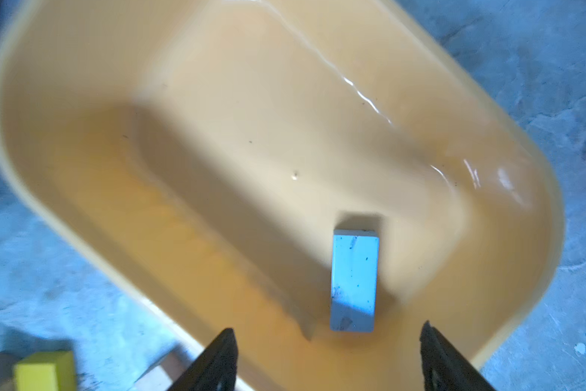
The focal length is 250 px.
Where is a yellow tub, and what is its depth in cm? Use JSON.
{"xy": [75, 73], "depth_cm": 13.6}
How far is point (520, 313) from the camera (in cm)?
10.7
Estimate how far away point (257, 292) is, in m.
0.17
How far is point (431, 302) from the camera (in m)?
0.15
